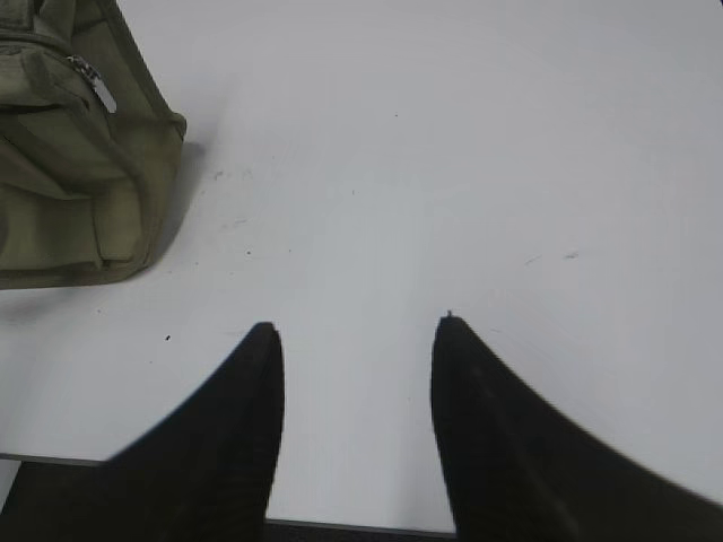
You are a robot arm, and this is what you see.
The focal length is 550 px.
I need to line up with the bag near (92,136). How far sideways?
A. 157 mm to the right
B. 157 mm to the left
B.
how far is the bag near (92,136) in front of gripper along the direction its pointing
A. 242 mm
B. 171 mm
A.
